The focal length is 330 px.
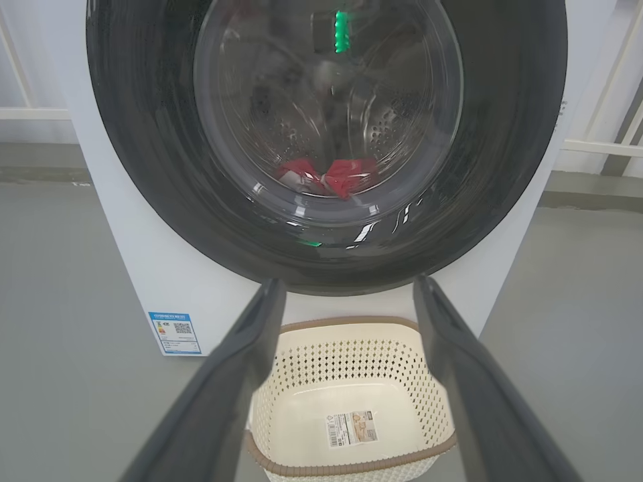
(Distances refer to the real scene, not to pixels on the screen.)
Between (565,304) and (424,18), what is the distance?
743 mm

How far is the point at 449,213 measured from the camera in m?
0.377

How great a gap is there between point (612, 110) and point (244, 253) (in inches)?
55.62

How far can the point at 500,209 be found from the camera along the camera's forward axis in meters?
0.374

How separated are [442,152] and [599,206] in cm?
118.2

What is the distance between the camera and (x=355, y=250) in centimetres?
42.1

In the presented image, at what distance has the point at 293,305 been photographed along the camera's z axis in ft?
1.758

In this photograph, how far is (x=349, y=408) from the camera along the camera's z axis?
555 mm

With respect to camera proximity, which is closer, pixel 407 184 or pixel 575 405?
pixel 407 184

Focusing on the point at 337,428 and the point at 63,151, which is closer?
the point at 337,428

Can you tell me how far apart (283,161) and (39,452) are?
57.0 cm

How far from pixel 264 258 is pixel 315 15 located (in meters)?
0.278

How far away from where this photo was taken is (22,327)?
2.249 ft

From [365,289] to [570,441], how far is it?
16.81 inches

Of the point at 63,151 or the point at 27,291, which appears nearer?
the point at 27,291

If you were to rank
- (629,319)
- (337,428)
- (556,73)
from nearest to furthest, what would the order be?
(556,73)
(337,428)
(629,319)

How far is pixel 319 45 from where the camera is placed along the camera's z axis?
35.4cm

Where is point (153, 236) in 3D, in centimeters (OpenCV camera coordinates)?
(-22.9, -0.6, 46.7)

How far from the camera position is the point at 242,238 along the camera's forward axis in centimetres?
41.5

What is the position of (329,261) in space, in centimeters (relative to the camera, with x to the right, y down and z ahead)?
(1.0, 2.7, 42.7)

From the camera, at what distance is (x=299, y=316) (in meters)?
0.553

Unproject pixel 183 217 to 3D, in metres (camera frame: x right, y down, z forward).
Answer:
(-0.161, -0.027, 0.397)

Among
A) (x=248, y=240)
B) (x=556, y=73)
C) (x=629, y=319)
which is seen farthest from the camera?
(x=629, y=319)
